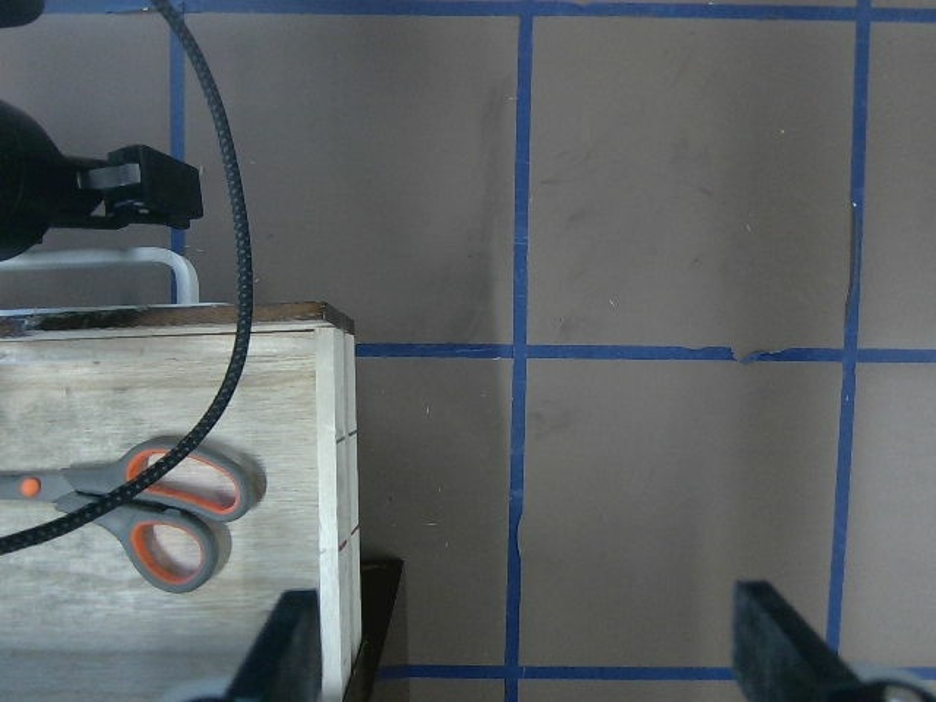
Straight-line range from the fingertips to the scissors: 0.277 m.
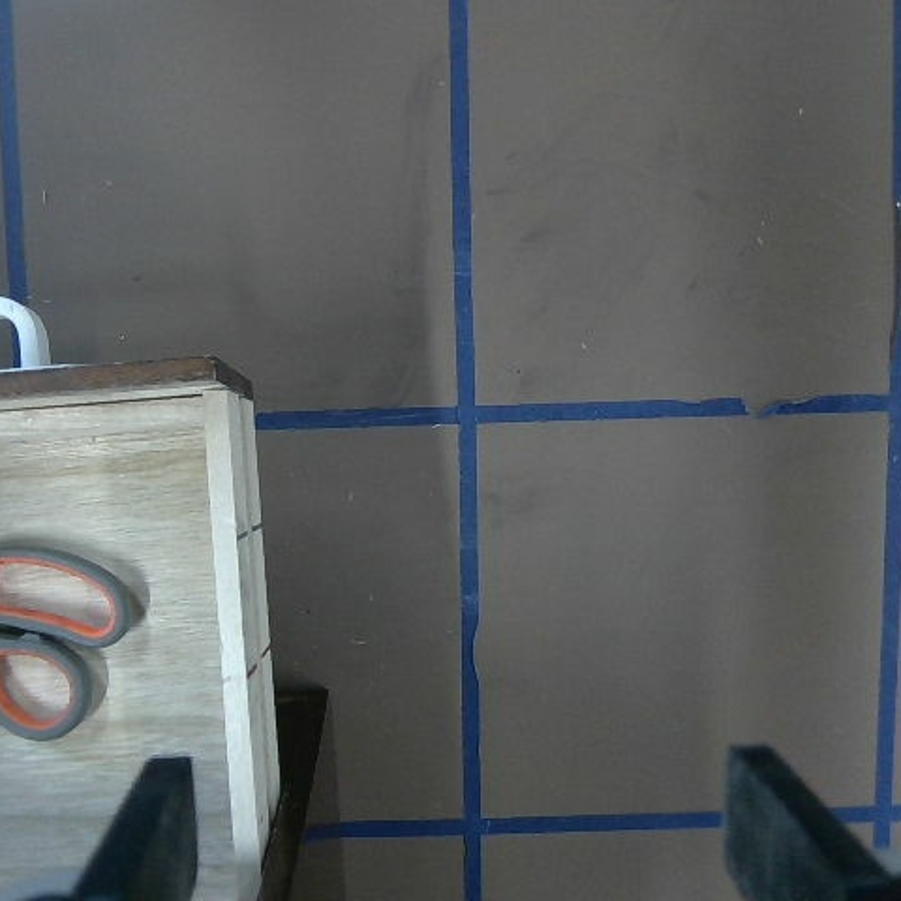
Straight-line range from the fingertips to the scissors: 0.266 m.
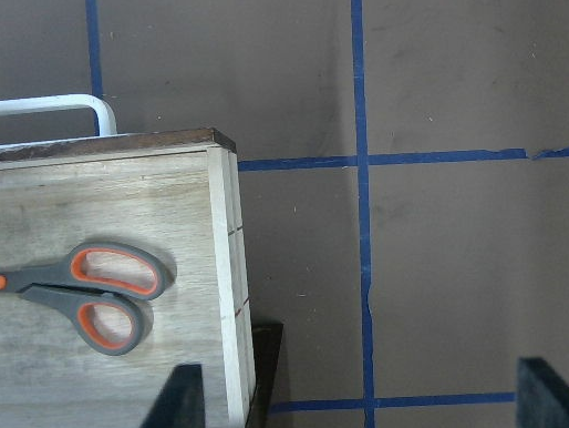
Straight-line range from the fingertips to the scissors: 0.264 m.
